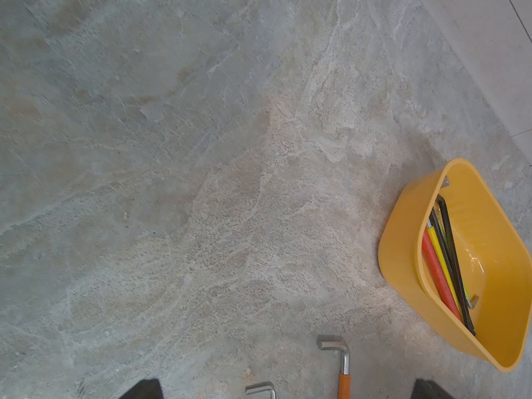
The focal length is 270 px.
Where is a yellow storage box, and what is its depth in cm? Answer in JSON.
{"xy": [494, 256], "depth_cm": 40.1}
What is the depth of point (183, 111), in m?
0.224
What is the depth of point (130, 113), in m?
0.205
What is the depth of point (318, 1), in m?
0.303
